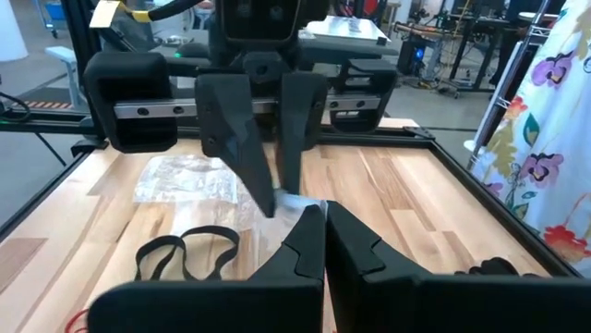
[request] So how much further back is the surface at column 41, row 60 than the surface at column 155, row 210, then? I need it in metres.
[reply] 3.09 m
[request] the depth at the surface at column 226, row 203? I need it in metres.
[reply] 0.48 m
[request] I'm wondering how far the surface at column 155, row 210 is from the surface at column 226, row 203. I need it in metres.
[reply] 0.11 m
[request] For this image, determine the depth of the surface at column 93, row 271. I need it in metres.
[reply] 0.35 m
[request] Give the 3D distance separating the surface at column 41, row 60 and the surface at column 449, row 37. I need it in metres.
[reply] 5.13 m
